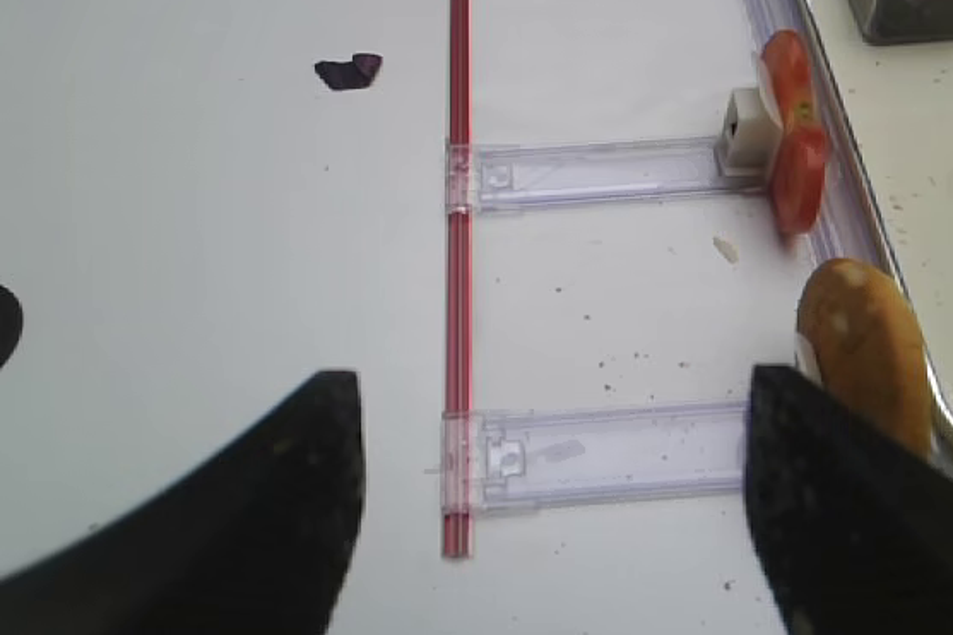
gap fingertips the purple scrap: 325 mm.
